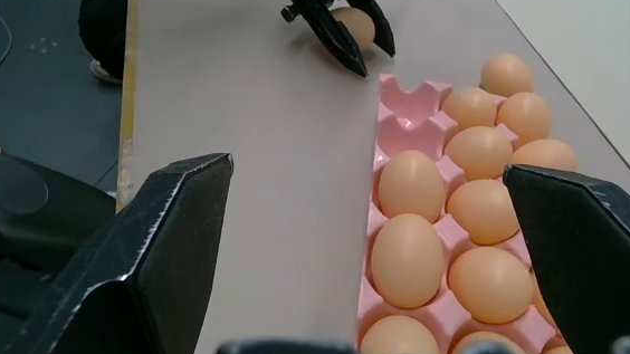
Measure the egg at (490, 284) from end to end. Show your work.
Actual span ~ 3.7 cm
Edges: (466, 309), (516, 259)
Span in the image = sqrt((516 - 466)**2 + (309 - 259)**2) = 71 px
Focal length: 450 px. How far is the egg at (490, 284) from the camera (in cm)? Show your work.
Distance = focal length * actual span / span in the image = 450 * 3.7 / 71 = 23.5 cm
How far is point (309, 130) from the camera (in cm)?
33.1
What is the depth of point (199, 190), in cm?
7.9
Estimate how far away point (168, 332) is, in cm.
6.4
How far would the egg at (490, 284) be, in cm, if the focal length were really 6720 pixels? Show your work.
Distance = focal length * actual span / span in the image = 6720 * 3.7 / 71 = 350.2 cm
